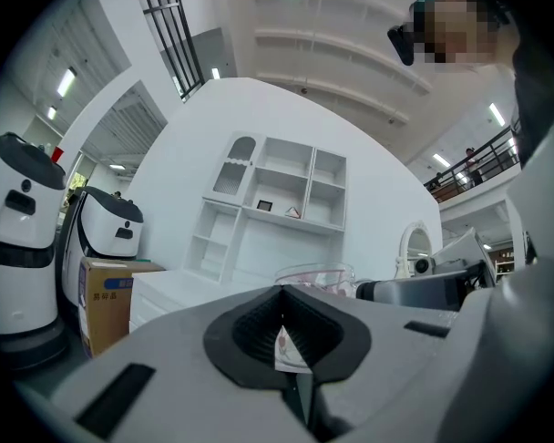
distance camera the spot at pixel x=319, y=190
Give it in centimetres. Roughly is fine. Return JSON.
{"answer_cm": 107}
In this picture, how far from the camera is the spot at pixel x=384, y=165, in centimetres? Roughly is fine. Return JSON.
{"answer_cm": 134}
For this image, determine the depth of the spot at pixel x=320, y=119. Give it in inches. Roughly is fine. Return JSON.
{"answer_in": 58}
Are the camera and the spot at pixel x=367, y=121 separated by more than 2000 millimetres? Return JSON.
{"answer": true}
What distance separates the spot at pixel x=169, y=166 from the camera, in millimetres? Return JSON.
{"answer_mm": 1242}
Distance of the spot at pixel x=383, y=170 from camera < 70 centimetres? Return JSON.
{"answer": false}
